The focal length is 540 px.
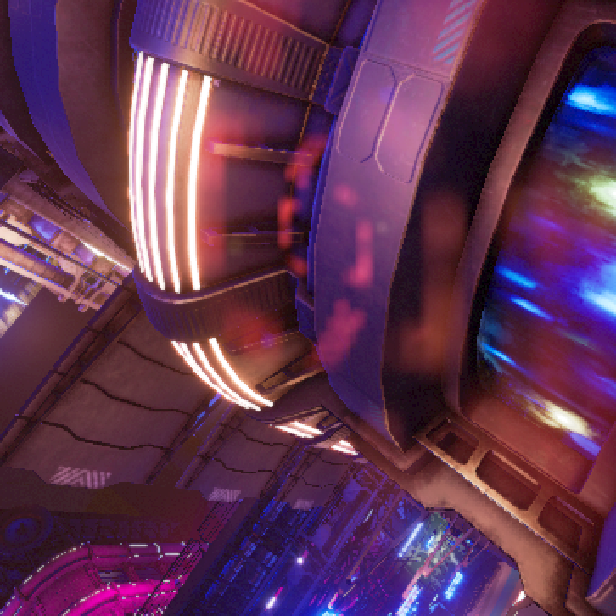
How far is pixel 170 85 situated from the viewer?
3.61 metres

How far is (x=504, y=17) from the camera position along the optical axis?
2.66 meters

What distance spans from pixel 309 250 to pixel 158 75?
1.69m

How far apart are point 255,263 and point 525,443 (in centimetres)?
266

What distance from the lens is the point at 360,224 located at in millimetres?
3352

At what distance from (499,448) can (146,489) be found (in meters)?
85.6

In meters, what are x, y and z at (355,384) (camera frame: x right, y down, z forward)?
(0.38, 0.57, 4.41)

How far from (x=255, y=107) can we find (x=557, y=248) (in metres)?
2.29

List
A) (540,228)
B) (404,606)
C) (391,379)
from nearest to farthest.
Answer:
(540,228)
(391,379)
(404,606)

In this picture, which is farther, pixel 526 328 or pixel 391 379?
pixel 391 379

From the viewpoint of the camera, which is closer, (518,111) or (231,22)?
(518,111)

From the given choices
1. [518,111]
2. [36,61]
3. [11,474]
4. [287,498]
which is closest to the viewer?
[518,111]

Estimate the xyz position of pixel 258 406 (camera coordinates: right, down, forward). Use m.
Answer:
(-0.55, 1.07, 6.41)

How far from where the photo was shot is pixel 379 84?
2.99 m

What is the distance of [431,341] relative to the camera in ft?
13.1

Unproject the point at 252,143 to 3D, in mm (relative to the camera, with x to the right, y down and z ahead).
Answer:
(-419, -1247, 3946)

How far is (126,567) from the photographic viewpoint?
55.6 metres

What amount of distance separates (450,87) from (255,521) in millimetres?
30547

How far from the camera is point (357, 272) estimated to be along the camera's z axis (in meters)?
3.51

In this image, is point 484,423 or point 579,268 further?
point 484,423

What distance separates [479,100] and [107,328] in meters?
7.80

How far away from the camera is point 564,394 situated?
376cm

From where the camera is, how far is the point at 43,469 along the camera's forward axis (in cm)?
989
